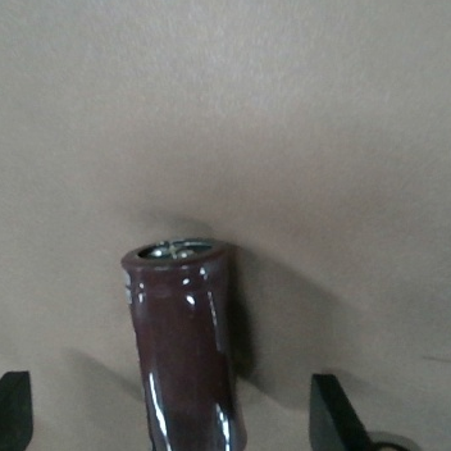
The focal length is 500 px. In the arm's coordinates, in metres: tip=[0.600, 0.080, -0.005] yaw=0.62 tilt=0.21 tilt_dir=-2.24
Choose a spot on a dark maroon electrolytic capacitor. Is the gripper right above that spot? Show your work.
Dark maroon electrolytic capacitor: pixel (186, 351)
Going straight down, the gripper lands at: (170, 403)
Gap right in the image ≈ 0.013 m
Gap up in the image ≈ 0.032 m
Image right, in the arm's axes = (cos(yaw), sin(yaw)) = (cos(0.62), sin(0.62)) = (0.814, 0.581)
Image up, in the arm's axes = (-sin(yaw), cos(yaw)) = (-0.581, 0.814)
Move = gap right × image right + gap up × image up = 0.013 × (0.814, 0.581) + 0.032 × (-0.581, 0.814) = (-0.008, 0.034) m
Target = tip + move = (0.600, 0.080) + (-0.008, 0.034) = (0.592, 0.114) m
Distance to move = √((-0.008)² + 0.034²) = 0.035 m
Lined up (within 0.02 m)? 0.035 ≥ 0.02, so no
